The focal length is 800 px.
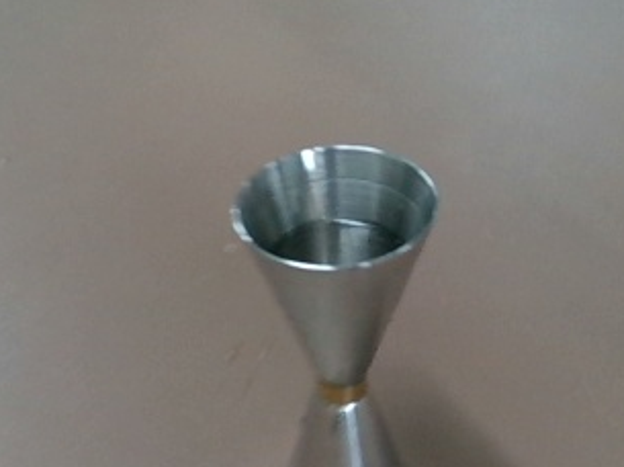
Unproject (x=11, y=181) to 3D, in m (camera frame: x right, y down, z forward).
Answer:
(-0.159, -0.028, 0.413)

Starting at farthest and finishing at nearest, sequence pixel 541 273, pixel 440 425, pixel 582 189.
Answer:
pixel 582 189 → pixel 541 273 → pixel 440 425

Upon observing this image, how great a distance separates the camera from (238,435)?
27.3cm

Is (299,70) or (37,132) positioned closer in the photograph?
(37,132)

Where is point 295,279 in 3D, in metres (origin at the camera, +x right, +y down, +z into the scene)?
(-0.004, 0.012, 0.197)

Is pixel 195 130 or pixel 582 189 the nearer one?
pixel 582 189

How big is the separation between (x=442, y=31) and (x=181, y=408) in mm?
325

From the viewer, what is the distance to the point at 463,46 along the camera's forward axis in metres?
0.499

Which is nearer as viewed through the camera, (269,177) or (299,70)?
(269,177)

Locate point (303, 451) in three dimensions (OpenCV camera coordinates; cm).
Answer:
(-0.3, 7.5, 26.6)

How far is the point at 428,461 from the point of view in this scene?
0.261 meters

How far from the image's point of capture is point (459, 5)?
54.5 cm

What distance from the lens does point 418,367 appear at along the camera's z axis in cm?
29.4

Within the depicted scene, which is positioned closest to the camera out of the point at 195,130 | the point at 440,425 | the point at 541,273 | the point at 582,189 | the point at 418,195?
the point at 418,195

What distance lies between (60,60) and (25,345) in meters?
0.267

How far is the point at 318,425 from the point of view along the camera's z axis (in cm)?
27.2

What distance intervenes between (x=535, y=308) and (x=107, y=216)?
0.202 metres

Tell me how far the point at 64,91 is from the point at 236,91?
4.30 inches

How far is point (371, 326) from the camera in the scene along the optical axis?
0.700 feet

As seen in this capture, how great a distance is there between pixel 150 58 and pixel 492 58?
210 mm

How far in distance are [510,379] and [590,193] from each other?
0.125 metres

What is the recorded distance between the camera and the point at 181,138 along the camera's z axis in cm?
43.4

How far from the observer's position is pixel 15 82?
502mm
